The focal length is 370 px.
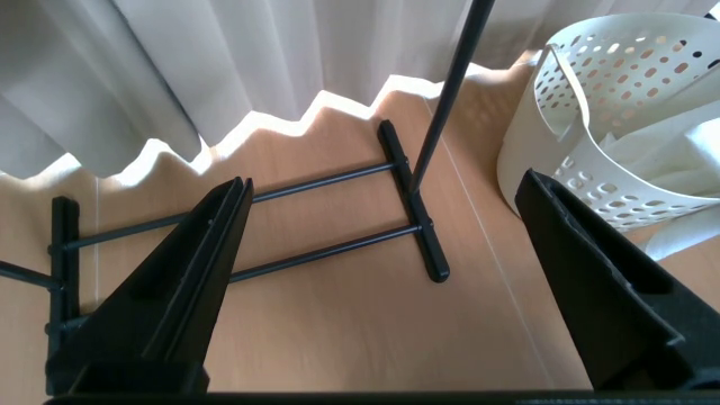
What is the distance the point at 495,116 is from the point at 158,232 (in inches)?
34.95

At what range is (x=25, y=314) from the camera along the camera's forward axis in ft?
2.453

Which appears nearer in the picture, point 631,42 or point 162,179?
point 631,42

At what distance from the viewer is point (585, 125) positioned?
0.516m

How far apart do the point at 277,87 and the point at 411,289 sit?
0.525 metres

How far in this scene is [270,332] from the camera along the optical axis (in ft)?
2.431

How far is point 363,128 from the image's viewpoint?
96.1cm

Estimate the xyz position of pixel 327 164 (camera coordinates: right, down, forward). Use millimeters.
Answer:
(-75, -91, 915)

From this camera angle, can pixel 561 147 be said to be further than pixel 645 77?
No

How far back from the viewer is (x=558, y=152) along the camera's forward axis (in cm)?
60.2

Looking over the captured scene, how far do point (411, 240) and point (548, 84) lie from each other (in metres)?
0.455

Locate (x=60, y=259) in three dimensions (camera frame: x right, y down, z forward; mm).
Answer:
(-652, 127, 795)

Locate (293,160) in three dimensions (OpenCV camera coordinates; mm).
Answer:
(-162, -103, 918)

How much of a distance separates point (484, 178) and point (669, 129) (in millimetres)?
366

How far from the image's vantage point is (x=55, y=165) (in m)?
0.899

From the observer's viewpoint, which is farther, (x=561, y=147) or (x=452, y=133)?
(x=452, y=133)

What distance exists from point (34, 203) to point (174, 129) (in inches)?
16.72

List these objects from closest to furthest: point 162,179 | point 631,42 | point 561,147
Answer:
point 561,147, point 631,42, point 162,179

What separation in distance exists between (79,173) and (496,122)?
1.065 m

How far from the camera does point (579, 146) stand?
55.0 cm

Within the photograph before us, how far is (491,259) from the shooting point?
81.2 centimetres

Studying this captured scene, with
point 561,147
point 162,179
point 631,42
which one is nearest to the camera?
point 561,147

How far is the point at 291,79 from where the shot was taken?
80.2 cm
